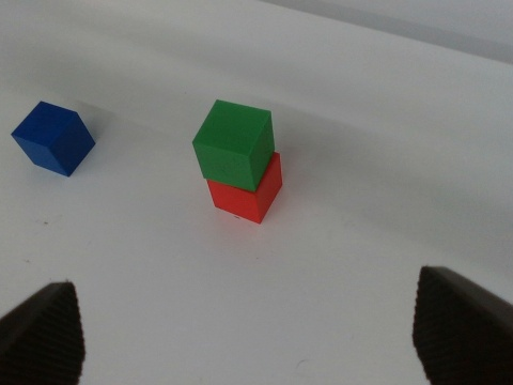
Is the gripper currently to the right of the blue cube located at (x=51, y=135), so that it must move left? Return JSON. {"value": true}
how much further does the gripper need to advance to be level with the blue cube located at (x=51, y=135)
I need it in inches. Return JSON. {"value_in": 14.0}
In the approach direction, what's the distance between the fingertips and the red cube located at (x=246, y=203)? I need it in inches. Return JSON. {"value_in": 11.7}
